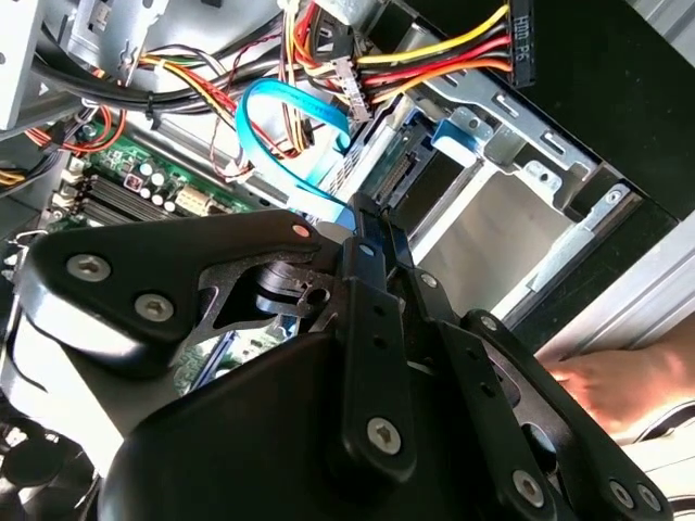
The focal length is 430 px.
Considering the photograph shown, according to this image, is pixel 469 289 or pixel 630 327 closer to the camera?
pixel 469 289

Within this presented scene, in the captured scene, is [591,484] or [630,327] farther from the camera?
[630,327]

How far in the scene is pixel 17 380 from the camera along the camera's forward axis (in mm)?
79

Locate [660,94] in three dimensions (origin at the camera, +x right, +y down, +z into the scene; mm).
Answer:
(98, -51, 132)

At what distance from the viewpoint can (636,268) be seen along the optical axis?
1.226ft

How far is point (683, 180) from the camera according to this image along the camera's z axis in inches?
5.74

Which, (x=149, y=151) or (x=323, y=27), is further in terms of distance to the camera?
(x=149, y=151)

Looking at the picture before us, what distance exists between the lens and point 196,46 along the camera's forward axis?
27.4 cm

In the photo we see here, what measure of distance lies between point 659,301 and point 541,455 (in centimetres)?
38.7

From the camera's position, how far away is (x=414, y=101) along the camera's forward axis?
6.14 inches

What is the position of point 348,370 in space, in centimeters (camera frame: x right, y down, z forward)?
(0.0, 1.9, 7.3)

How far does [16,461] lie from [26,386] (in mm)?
308

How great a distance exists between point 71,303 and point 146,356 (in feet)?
0.045

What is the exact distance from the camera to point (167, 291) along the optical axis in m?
0.075

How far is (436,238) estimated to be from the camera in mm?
178

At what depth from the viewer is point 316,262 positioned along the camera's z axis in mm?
116

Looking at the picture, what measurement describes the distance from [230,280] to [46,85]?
21.7 centimetres
